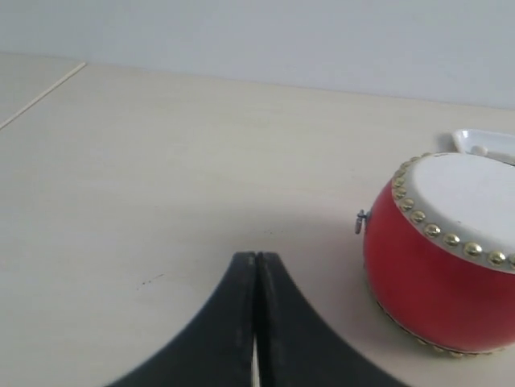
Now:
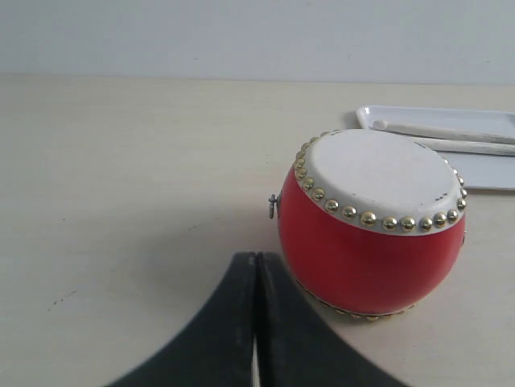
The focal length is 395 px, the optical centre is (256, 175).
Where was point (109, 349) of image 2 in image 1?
hidden
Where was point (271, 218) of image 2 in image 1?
[357, 233]
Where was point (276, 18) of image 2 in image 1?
[377, 31]
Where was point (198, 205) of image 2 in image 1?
[281, 210]
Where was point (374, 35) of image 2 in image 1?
[481, 56]
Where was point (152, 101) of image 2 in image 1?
[244, 104]
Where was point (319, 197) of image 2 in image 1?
[419, 220]
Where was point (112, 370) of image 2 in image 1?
hidden
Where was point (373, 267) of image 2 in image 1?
[470, 301]
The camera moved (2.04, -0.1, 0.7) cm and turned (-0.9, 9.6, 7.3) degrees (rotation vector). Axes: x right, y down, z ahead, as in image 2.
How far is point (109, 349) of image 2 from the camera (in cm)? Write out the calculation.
Match in image 1: hidden, so can't triangulate
Depth by eye ≈ 27.5 cm
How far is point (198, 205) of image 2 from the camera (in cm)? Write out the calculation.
Match in image 1: (281, 210)
Lens distortion: small
Without the rotation = (281, 210) rotated by (0.9, -9.6, -7.3) degrees = (219, 205)
Disparity in x = 219 − 198 = 21 px
Pixels from centre = 219 − 256 = -37 px
Depth = (focal length × move right − pixels from centre × move ahead) / disparity = (395 × 2.04 − (-37) × 0.7) / 21 = (805.8 − (-25.9)) / 21 = 831.7 / 21 = 39.6 cm
